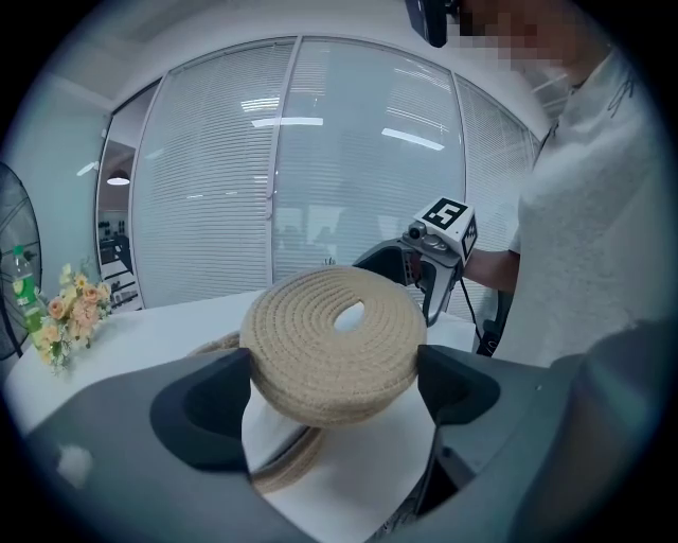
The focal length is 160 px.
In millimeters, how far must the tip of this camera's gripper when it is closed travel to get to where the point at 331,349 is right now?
19

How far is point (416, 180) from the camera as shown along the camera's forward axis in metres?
0.734

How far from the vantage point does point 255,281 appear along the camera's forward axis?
77.8 centimetres

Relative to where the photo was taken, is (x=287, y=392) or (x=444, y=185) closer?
(x=287, y=392)

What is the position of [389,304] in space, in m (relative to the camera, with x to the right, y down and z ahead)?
(0.041, 0.027, 0.122)

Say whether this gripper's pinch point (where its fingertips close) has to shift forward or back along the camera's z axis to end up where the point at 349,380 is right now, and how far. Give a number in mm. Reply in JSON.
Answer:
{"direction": "back", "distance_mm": 29}

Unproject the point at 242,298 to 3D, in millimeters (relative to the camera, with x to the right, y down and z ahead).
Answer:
(-312, 90, 471)

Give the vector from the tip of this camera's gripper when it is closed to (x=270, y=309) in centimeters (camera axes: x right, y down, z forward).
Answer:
(-5.9, -2.4, 0.5)

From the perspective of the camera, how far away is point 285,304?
11.7cm

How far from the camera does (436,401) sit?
6.9 cm

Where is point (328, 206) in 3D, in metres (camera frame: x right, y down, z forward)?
(-0.044, -0.310, 0.733)

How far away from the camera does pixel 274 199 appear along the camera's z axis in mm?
699

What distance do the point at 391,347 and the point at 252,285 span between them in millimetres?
839

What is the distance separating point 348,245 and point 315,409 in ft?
2.452

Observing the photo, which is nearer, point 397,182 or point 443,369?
point 443,369

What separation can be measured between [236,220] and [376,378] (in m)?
0.871

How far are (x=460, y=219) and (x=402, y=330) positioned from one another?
17.6 cm

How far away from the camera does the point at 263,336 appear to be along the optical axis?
0.100 m

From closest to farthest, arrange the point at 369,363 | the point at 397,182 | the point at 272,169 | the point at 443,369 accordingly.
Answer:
the point at 443,369 → the point at 369,363 → the point at 272,169 → the point at 397,182

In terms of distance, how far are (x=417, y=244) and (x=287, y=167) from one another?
730 millimetres

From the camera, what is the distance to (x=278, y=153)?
645 millimetres

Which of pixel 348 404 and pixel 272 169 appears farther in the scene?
pixel 272 169

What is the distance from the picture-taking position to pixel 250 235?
72.4cm

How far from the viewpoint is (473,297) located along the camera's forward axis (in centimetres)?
94.1

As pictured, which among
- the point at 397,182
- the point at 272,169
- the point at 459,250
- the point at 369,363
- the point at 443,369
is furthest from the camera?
the point at 397,182

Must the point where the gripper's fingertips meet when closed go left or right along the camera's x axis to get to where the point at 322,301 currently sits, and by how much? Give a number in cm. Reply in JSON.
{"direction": "left", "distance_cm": 2.0}

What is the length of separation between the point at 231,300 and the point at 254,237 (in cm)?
39.2
